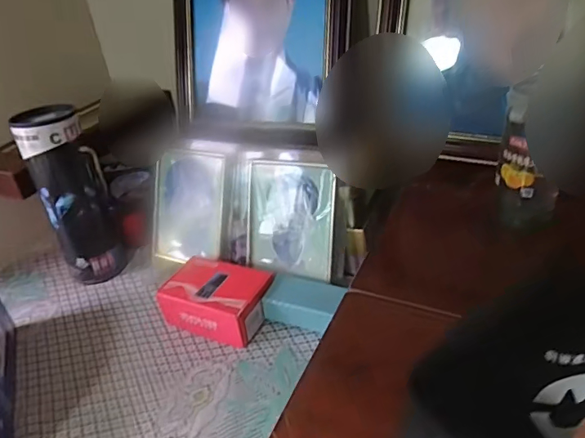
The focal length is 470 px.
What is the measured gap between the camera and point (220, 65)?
833 millimetres

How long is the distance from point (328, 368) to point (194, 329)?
31.8 centimetres

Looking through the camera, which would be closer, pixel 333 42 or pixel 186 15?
pixel 333 42

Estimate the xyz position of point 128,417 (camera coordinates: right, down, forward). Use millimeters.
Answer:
(-196, 238, 563)

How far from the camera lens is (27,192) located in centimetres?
74.4

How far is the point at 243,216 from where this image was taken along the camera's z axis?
724 mm

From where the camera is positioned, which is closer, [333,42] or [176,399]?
[176,399]

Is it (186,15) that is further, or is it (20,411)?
(186,15)

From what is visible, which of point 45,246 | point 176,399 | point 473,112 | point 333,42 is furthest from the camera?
point 45,246

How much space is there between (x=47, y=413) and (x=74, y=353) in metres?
0.101

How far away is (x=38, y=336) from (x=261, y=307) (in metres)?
0.340

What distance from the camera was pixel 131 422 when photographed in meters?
0.557

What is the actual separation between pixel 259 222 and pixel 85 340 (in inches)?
12.06

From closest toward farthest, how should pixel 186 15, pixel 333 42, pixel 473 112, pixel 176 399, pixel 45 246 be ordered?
pixel 176 399
pixel 473 112
pixel 333 42
pixel 186 15
pixel 45 246

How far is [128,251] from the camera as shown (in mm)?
887

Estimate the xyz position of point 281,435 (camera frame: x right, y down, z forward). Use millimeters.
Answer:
(-8, 164, 358)

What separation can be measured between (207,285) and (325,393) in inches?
12.77

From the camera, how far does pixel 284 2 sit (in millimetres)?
739

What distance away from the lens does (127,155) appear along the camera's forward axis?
2.791 feet

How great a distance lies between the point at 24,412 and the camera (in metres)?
0.584

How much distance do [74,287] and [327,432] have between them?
596 mm

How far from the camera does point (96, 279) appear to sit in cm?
80.0

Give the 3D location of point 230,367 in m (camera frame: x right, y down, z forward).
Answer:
(-0.080, 0.192, 0.610)
